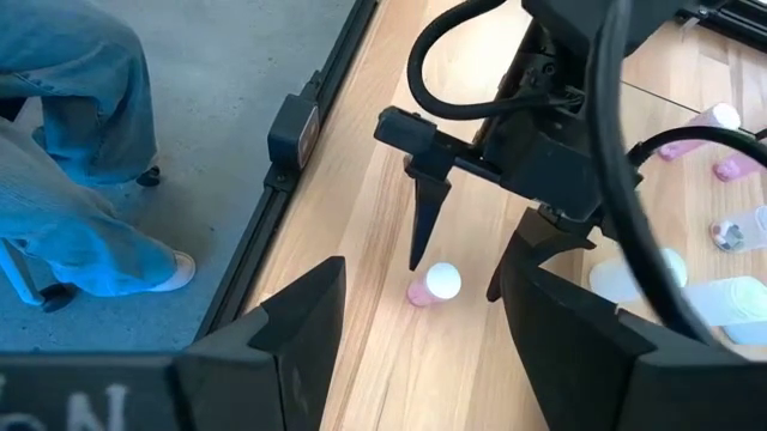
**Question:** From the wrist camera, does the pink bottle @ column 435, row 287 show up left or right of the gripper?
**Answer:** right

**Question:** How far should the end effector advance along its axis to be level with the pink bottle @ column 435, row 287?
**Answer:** 0.145 m

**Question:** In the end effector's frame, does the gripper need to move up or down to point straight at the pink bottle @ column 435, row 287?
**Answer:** down

